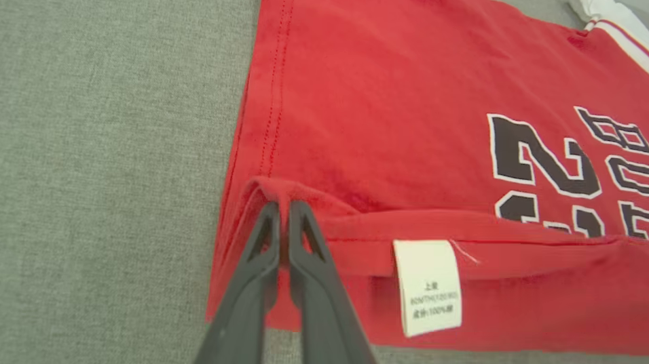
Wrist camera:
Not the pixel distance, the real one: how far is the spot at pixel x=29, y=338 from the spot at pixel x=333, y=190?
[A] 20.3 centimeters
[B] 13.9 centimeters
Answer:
[B]
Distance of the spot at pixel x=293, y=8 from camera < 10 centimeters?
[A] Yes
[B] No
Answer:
[B]
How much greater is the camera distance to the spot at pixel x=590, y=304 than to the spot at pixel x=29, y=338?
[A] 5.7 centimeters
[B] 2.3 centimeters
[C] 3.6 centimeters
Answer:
[A]
